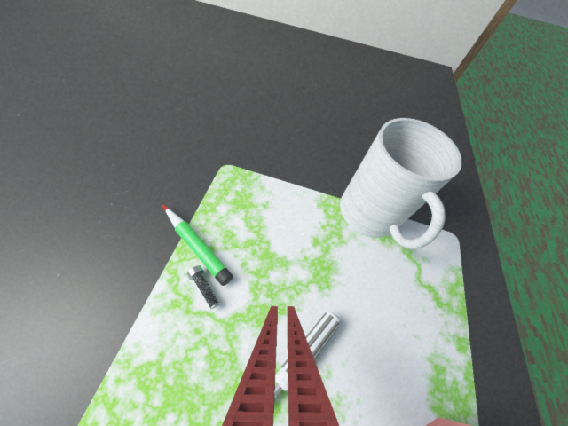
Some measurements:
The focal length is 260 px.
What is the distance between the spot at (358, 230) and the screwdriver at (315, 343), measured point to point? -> 138 mm
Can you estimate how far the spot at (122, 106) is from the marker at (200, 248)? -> 263 mm
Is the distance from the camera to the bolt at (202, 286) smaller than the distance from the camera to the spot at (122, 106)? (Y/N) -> Y
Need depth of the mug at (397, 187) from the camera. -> 234 mm
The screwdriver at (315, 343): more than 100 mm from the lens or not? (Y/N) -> Y
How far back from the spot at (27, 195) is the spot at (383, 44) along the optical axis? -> 275 mm
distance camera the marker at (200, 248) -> 259 mm
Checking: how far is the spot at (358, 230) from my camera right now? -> 308 mm
